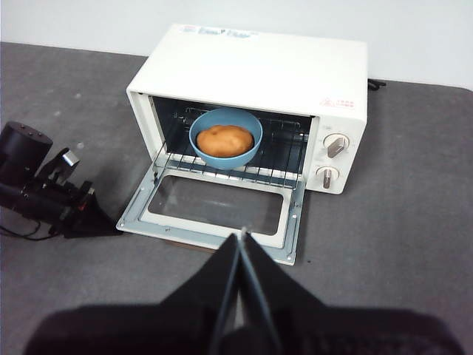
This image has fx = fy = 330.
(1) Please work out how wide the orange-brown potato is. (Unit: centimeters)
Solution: 5 cm
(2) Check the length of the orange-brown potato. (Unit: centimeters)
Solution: 9 cm
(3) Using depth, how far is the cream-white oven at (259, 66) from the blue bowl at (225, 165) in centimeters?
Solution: 17 cm
